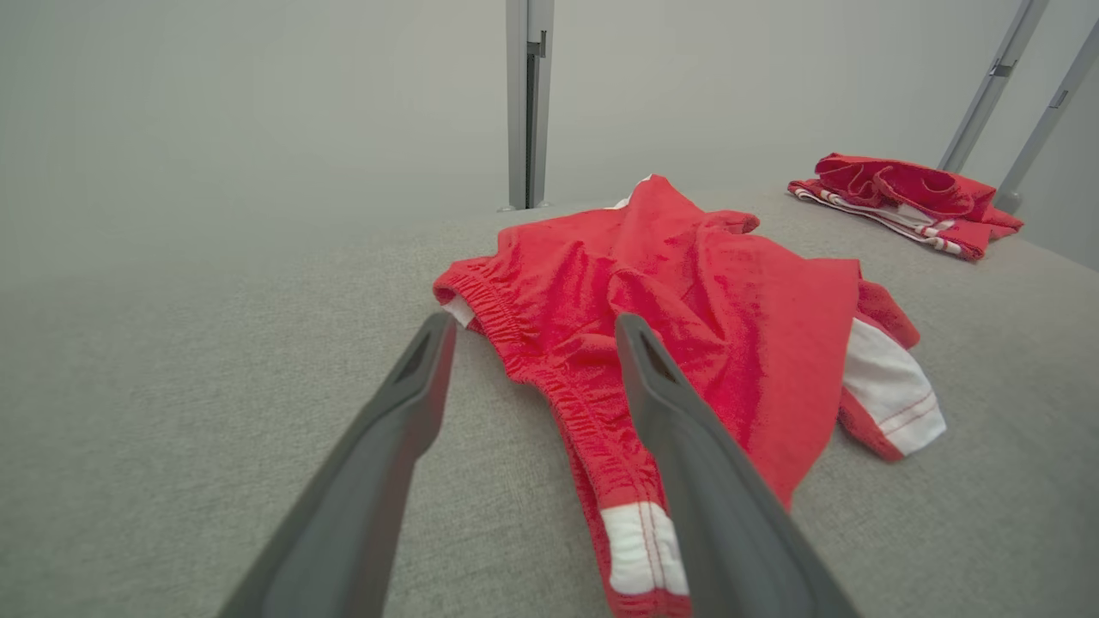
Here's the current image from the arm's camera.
In the real world, how wide is the jersey in inches?
2.4 inches
how far away is the garment from the camera in this shot
[inches]
8.4 inches
How long would a straight line from the garment to the jersey be in inches?
12.5 inches
